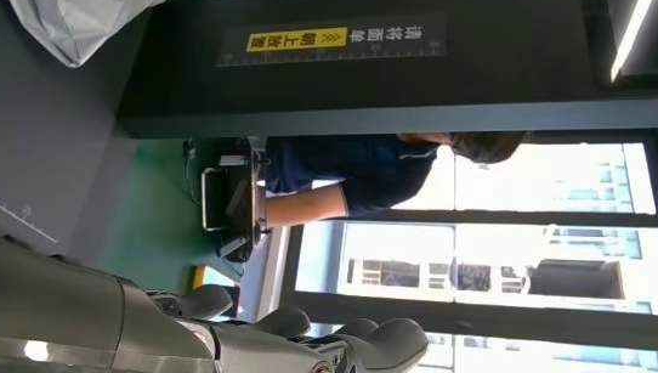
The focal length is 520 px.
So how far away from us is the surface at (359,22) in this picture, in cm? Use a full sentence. Relative to the camera, the surface at (359,22) sits at a depth of 45.8 cm.
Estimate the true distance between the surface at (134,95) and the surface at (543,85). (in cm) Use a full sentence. Measured point to point, the surface at (134,95) and the surface at (543,85) are 34.3 cm apart.
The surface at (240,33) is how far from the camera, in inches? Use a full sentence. The surface at (240,33) lies at roughly 18.7 in from the camera.
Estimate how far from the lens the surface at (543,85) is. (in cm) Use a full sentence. The surface at (543,85) appears at a camera distance of 40.1 cm.
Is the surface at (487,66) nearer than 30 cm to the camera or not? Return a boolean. false
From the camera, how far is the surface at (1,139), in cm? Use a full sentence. In camera coordinates, the surface at (1,139) has a depth of 32.7 cm.
